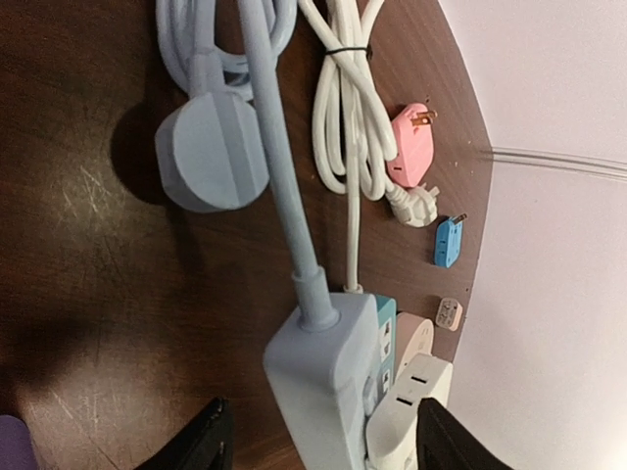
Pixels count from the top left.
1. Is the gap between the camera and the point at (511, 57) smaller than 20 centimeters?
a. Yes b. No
b. No
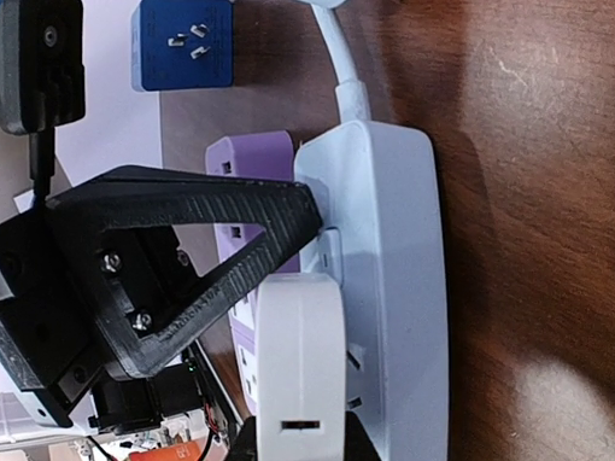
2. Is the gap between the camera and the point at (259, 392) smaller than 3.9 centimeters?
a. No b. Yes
a. No
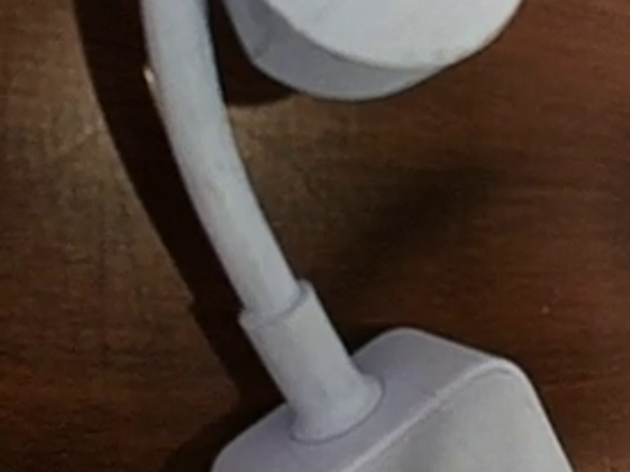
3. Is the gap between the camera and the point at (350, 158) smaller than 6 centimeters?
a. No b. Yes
a. No
